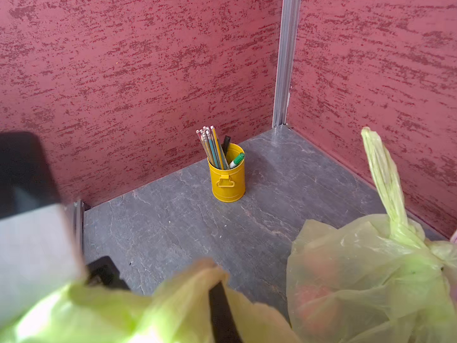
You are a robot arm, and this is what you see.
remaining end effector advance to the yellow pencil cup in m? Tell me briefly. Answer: About 0.367 m.
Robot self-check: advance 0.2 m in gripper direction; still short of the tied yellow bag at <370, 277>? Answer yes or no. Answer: no
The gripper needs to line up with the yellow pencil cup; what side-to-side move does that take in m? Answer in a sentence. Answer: That's 0.062 m to the right.
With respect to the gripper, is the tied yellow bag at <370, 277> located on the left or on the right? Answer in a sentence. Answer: For the tied yellow bag at <370, 277>, it's right.
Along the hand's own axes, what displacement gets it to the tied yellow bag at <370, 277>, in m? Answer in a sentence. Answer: Go 0.207 m to the right, 0.150 m down and 0.110 m forward.
